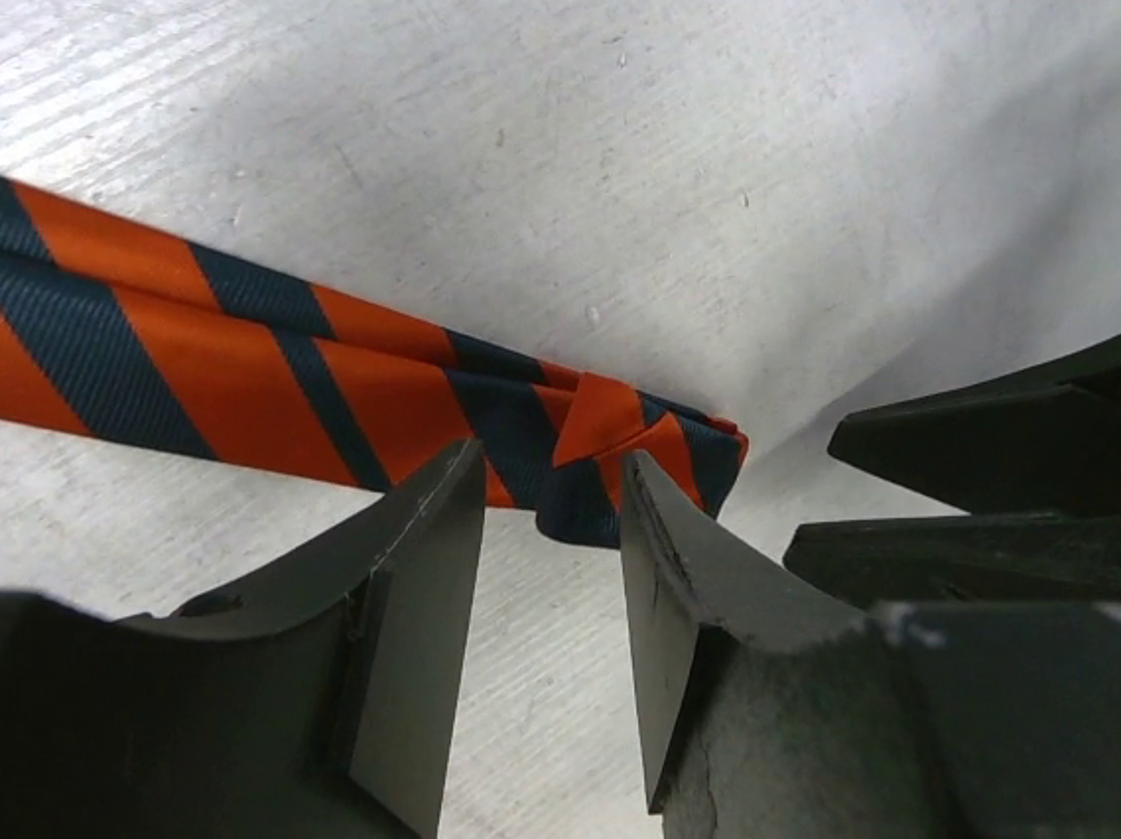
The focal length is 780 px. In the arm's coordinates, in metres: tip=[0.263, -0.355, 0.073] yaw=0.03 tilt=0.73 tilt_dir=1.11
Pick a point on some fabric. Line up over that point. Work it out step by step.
Fabric: at (99, 325)
Spot straight below the gripper: (481, 398)
Offset right in the picture ≈ -0.079 m
Offset up in the picture ≈ 0.024 m
Picture right, in the arm's axes = (cos(yaw), sin(yaw)) = (cos(0.03), sin(0.03)) = (1.000, 0.030)
Picture up, in the arm's axes = (-sin(yaw), cos(yaw)) = (-0.030, 1.000)
Move = offset right × picture right + offset up × picture up = -0.079 × (1.000, 0.030) + 0.024 × (-0.030, 1.000) = (-0.080, 0.022) m
New position = tip + move = (0.263, -0.355) + (-0.080, 0.022) = (0.183, -0.333) m
Length of the move = √((-0.080)² + 0.022²) = 0.083 m
Lined up to begin with (within 0.02 m)? 0.083 ≥ 0.02, so no
